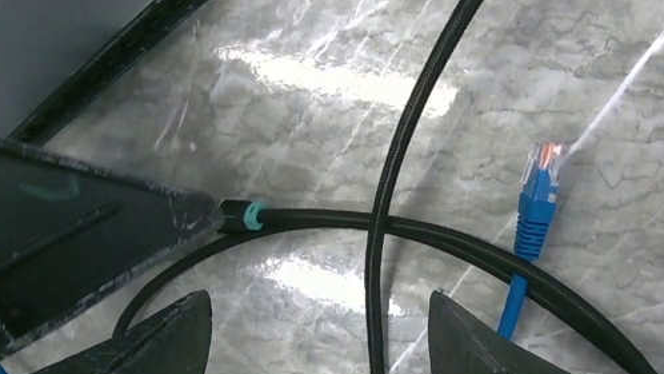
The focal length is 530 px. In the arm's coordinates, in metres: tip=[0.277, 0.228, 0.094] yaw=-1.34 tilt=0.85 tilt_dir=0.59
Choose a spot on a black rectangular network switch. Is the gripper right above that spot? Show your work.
Black rectangular network switch: pixel (27, 18)
Where the gripper would land: (396, 267)
Gap right in the picture ≈ -0.175 m
Gap up in the picture ≈ 0.116 m
Picture right, in the arm's axes = (cos(yaw), sin(yaw)) = (cos(-1.34), sin(-1.34)) = (0.229, -0.973)
Picture up, in the arm's axes = (-sin(yaw), cos(yaw)) = (0.973, 0.229)
Move = gap right * picture right + gap up * picture up = -0.175 * (0.229, -0.973) + 0.116 * (0.973, 0.229) = (0.073, 0.197) m
New position = tip + move = (0.277, 0.228) + (0.073, 0.197) = (0.350, 0.425) m
Length of the move = sqrt(0.073^2 + 0.197^2) = 0.210 m
Lined up (within 0.02 m)? 0.210 >= 0.02, so no
